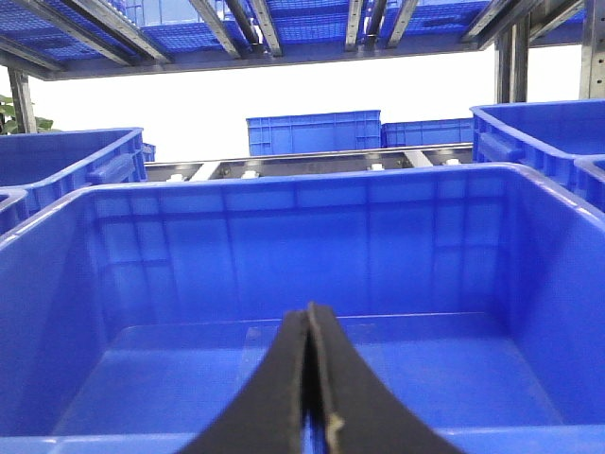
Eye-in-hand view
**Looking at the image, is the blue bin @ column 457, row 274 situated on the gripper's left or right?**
right

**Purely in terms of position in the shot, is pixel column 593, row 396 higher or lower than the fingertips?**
lower

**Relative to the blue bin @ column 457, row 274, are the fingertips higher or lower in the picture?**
lower

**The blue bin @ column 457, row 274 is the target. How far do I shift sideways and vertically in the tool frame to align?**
right 15.4 centimetres, down 15.1 centimetres

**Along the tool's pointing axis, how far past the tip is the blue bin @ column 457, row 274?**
32.6 centimetres

